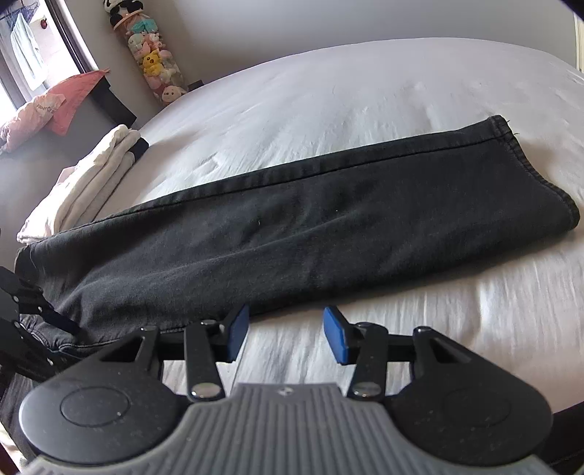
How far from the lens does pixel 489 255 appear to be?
180 mm

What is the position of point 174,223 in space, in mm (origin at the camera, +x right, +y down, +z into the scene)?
(-145, -29, 331)

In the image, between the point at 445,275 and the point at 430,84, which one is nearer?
the point at 445,275

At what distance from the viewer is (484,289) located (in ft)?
0.555

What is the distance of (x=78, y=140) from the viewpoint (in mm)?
1247

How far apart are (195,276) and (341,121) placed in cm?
31.3

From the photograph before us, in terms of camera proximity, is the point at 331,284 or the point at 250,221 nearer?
the point at 331,284

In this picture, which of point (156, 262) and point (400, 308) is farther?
point (156, 262)

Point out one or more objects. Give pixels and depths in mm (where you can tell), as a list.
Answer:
- pink cushion [69, 103]
- white bed sheet [365, 91]: 440 mm

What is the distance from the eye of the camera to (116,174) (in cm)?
53.6

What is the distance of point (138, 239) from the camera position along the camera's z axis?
327 millimetres

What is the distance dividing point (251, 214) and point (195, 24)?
2019 millimetres

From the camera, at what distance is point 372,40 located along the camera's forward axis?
4.237ft

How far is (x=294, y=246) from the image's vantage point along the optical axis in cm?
23.8

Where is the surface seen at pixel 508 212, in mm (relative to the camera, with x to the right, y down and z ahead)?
(191, -30, 177)

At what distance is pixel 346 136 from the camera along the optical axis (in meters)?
0.355

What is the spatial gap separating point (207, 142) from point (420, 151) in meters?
0.396

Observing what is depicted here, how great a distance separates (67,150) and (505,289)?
75.88 inches
